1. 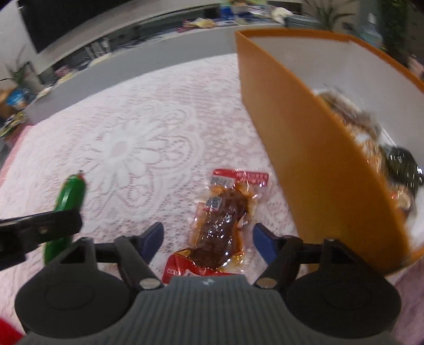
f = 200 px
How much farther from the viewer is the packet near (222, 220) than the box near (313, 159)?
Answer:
Something like 4.0 cm.
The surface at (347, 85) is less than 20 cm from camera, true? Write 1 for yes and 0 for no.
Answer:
0
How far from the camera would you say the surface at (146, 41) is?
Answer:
That's 122.5 cm.
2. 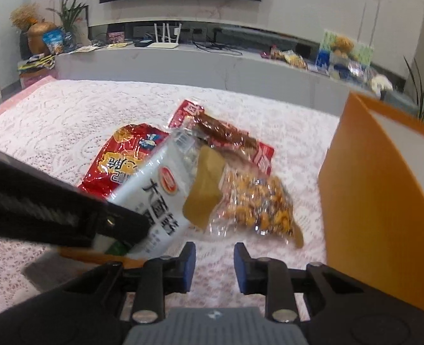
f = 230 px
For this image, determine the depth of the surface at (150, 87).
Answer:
Around 47.1 cm.
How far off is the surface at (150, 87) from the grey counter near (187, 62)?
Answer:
My estimate is 107.4 cm.
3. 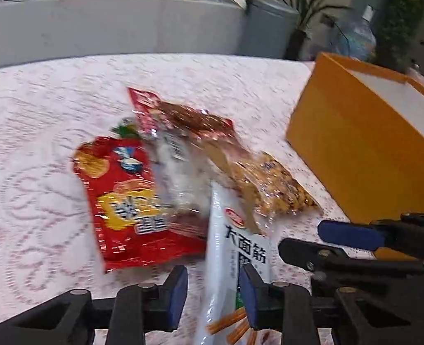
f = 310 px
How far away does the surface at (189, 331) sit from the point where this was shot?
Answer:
16.9 cm from the camera.
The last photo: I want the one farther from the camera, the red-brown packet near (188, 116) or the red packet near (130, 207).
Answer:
The red-brown packet sits farther back.
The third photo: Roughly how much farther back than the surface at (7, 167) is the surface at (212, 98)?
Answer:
That's about 16.1 cm.
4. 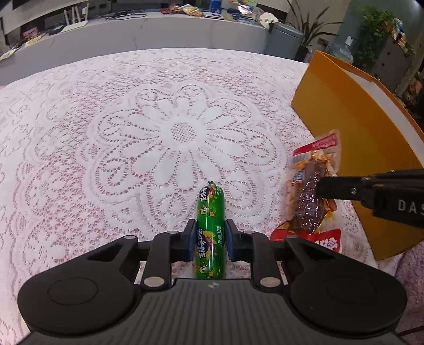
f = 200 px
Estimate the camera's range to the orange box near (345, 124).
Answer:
Around 21.1 cm.
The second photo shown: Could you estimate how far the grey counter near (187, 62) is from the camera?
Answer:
The depth is 141.0 cm.
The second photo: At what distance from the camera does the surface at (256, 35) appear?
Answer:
The depth is 145.7 cm.
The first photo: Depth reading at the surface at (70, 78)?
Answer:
About 118.2 cm from the camera.
